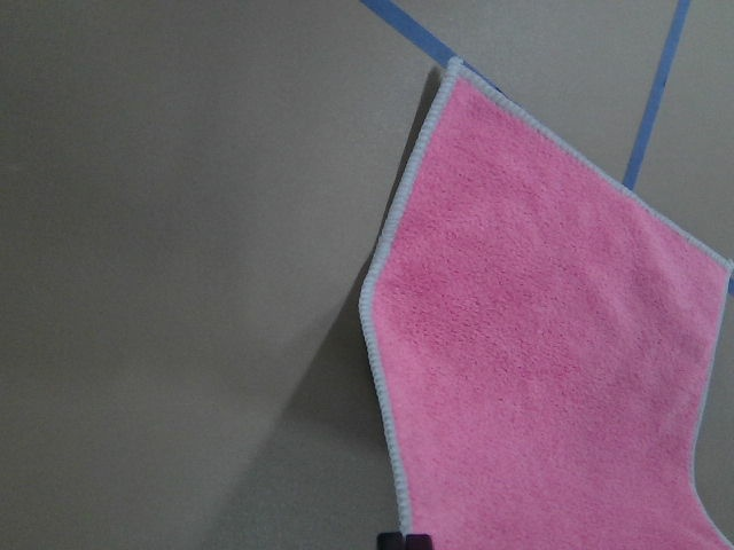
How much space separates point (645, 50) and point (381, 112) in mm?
187

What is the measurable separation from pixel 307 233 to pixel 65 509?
0.14m

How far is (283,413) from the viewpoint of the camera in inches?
8.72

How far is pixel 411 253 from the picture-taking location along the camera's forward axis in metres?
0.24

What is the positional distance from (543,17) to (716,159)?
161 millimetres

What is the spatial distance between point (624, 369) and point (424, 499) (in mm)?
153

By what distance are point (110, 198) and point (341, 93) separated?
0.10m

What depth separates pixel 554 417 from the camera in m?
0.28

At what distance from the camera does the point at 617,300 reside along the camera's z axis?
304 mm

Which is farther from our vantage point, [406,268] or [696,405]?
[696,405]

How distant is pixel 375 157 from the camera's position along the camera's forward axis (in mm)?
240

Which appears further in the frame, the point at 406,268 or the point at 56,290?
the point at 406,268

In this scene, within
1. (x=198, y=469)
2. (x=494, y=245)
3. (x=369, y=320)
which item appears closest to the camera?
(x=198, y=469)

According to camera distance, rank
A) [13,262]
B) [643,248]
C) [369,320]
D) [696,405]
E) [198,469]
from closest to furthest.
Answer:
[13,262] < [198,469] < [369,320] < [643,248] < [696,405]

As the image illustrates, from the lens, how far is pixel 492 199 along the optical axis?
263 mm

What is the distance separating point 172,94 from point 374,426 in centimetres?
16.1

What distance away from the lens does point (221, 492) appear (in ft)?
0.69

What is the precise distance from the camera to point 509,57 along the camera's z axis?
0.892 feet

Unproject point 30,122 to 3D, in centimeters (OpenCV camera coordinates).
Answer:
(-11.6, -5.4, 18.3)

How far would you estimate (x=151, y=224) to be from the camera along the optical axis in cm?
20.0

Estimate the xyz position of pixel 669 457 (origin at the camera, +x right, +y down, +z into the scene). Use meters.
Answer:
(0.183, 0.109, 0.321)

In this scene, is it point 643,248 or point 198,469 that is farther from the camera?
point 643,248

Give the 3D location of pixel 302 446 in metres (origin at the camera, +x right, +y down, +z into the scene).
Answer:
(-0.027, 0.071, 0.224)
